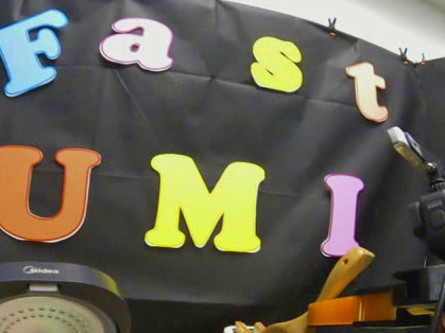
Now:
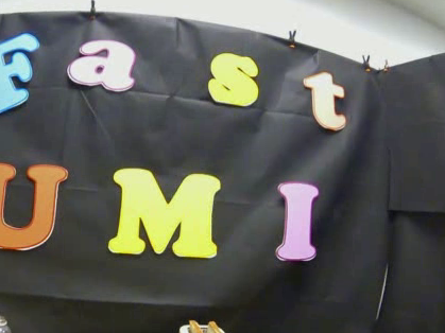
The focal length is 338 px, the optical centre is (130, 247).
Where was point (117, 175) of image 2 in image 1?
[155, 161]
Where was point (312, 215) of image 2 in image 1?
[357, 210]
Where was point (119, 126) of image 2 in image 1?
[157, 109]
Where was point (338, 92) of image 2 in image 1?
[379, 83]
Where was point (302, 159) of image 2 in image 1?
[346, 150]
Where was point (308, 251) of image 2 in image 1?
[353, 247]
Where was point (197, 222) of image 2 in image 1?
[240, 213]
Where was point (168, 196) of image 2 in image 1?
[210, 185]
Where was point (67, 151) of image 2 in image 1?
[100, 134]
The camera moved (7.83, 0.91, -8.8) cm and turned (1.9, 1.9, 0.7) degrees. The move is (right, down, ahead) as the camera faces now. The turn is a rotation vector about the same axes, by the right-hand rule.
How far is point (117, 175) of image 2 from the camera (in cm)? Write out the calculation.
In image 1: (155, 161)
Lens distortion: too large to triangulate
Estimated depth ≈ 103.0 cm
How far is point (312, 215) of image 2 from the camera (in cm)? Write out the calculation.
In image 1: (357, 210)
Lens distortion: too large to triangulate
Estimated depth ≈ 100.5 cm
